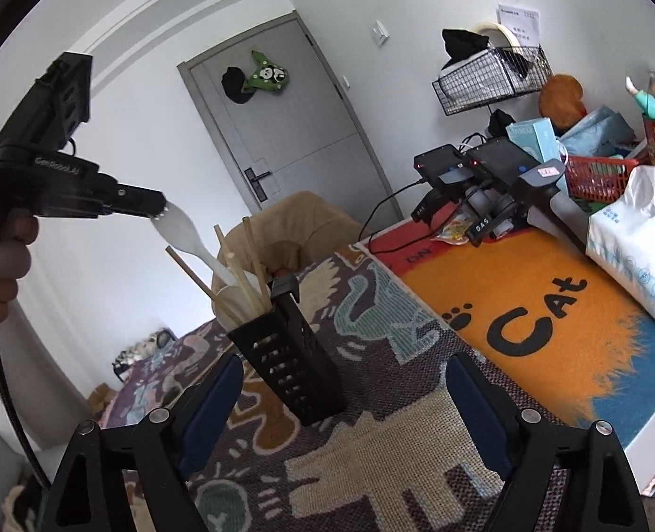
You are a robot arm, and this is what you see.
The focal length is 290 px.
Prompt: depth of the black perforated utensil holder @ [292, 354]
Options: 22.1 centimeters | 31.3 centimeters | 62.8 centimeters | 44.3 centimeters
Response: 22.1 centimeters

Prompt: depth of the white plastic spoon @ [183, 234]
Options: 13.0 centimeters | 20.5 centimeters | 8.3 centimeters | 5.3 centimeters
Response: 20.5 centimeters

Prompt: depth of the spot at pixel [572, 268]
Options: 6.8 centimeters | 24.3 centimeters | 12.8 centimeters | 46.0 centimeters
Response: 24.3 centimeters

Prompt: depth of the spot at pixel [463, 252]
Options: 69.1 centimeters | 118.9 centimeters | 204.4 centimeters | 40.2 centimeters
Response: 40.2 centimeters

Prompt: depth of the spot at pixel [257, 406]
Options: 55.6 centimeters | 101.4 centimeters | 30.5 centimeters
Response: 30.5 centimeters

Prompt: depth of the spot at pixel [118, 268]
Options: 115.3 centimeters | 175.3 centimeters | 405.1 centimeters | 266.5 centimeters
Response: 175.3 centimeters

